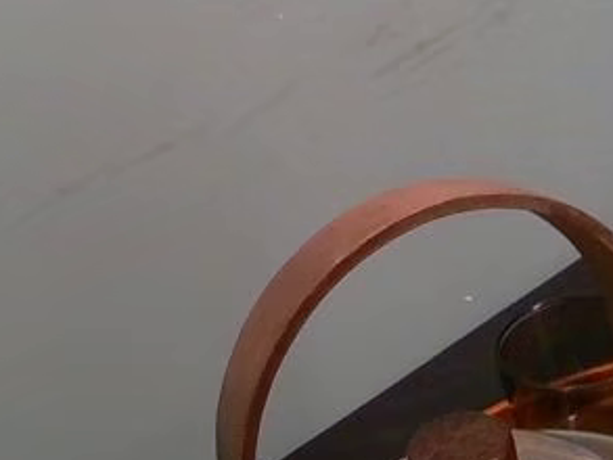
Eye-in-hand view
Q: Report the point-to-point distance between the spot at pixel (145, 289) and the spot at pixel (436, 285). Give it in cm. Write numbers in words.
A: sixteen centimetres
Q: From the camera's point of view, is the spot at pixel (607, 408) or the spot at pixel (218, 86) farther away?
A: the spot at pixel (218, 86)
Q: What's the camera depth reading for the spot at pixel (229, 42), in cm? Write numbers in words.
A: thirty-nine centimetres
